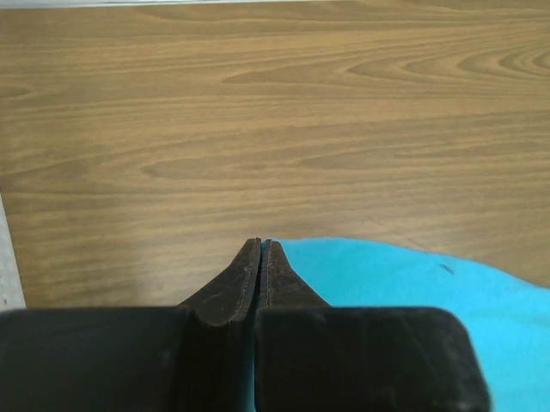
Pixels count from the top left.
Prompt: What distance is point (369, 15) from the camera at? [centimetres]
Response: 27.8cm

Prompt: Guess how far point (199, 312) is from the lens. [centimetres]
Response: 7.2cm

Prompt: Tell me how far into the scene point (204, 209) sits, measured from the camera. [centimetres]
Response: 24.2cm

Prompt: Do you think point (207, 286) or point (406, 247) is closer to the camera?
Response: Point (207, 286)

Prompt: Check: point (69, 251) nearer than 50cm to camera? Write 1 for yes and 0 for no.
Response: 1

Prompt: What depth does the camera see point (518, 330) at? [centimetres]
Response: 21.8cm

Prompt: Give an estimate of the distance between point (204, 209) and point (406, 247). [centimetres]
Response: 14.9cm

